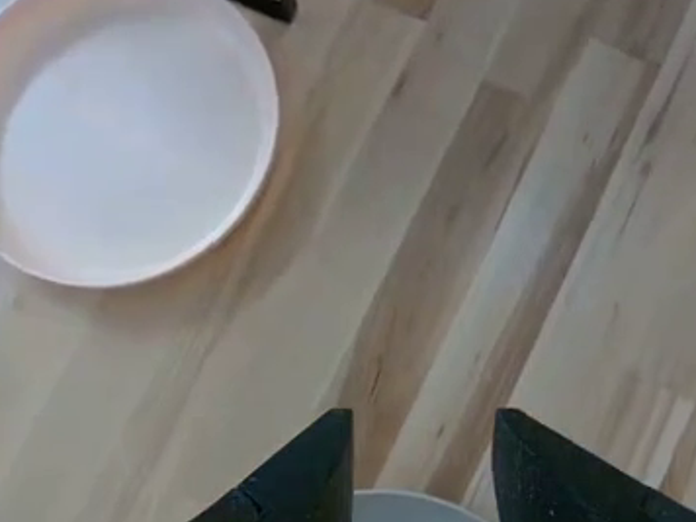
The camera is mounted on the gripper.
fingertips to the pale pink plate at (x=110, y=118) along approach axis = 0.286m
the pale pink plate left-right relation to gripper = left
